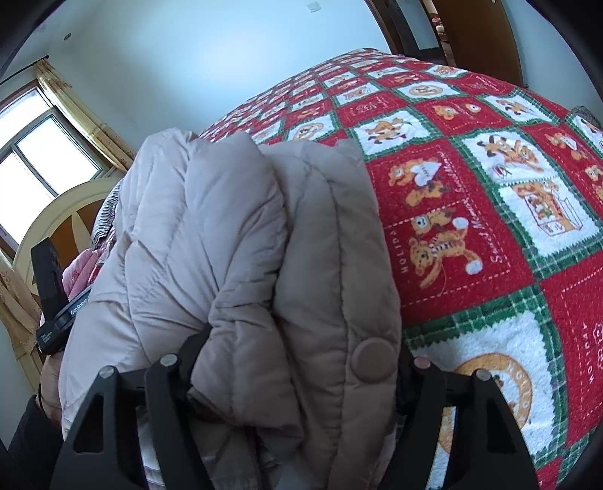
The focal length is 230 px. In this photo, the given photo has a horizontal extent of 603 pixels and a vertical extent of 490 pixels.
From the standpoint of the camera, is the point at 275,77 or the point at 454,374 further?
the point at 275,77

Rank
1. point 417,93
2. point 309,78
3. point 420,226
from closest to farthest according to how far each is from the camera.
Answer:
point 420,226 → point 417,93 → point 309,78

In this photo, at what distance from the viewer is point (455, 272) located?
0.103 meters

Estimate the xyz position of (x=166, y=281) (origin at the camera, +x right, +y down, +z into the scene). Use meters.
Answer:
(-0.061, 0.011, 0.098)

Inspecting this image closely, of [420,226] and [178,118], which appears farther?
[178,118]

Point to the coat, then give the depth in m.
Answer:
(245, 245), 0.088 m

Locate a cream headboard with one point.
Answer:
[57,214]

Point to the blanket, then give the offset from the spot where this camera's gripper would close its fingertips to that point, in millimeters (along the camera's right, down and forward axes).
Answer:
(489,225), offset (117, -56, -27)

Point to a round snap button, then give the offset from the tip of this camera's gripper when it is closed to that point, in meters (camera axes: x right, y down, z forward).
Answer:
[372, 358], offset (0.025, -0.002, -0.059)

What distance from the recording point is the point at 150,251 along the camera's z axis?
103mm

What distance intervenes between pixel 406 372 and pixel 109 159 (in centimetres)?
226.3

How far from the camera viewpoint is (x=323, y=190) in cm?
9.2

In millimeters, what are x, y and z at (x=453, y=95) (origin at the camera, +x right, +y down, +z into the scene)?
(206, -210, 189)

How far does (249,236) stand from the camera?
0.289 ft

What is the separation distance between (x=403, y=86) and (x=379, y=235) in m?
0.339

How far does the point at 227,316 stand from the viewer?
0.081 meters

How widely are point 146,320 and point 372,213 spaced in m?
0.113

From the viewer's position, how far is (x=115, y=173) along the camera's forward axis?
4.770ft

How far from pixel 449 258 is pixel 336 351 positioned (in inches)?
3.43

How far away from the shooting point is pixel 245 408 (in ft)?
0.207

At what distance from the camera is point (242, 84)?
158.5 cm
